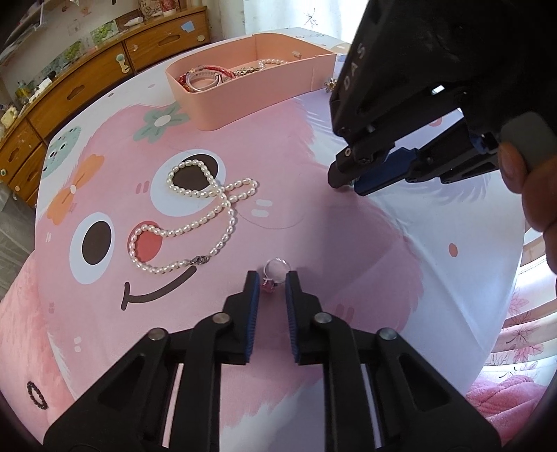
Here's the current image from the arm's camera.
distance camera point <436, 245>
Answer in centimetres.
13.8cm
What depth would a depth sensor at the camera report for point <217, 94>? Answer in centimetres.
16.0cm
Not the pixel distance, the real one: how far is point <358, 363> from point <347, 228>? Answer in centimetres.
10.5cm
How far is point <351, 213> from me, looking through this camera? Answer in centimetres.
15.1cm
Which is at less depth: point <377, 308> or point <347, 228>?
Point <377, 308>
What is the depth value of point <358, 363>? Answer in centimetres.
5.1cm
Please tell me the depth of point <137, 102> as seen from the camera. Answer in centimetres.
23.4cm
